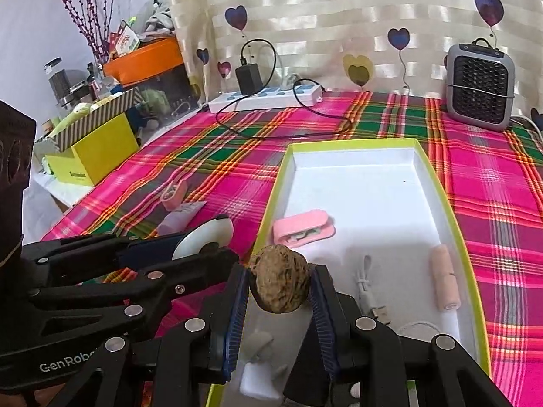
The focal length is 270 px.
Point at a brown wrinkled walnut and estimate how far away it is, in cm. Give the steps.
Location: (282, 274)
Endpoints: (256, 282), (309, 274)
Size in the image = sqrt((309 - 256)^2 + (282 - 274)^2) = 54 px
Physical size ≈ 2.3 cm
Depth = focal length * physical size / size in the image = 270 * 2.3 / 54 = 11.5 cm
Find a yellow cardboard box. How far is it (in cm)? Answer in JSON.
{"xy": [105, 148], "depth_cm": 45.6}
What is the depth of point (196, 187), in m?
0.34
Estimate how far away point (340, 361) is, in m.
0.07
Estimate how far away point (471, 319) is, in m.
0.12
